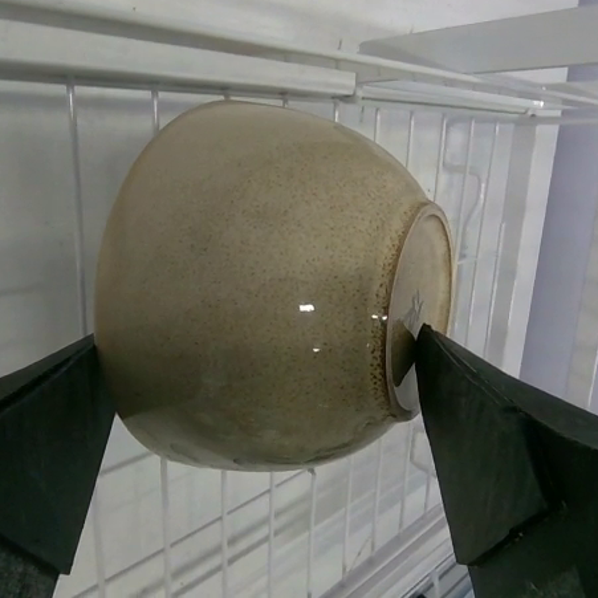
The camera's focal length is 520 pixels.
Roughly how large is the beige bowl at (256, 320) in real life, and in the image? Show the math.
Actual span ≈ 9.2 cm
Opposite edges: (256, 468), (290, 110)
Span in pixels = √((290 − 256)² + (468 − 110)²) = 360 px
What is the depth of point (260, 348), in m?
0.11
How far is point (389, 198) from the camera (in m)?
0.13
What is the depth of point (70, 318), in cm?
20.0
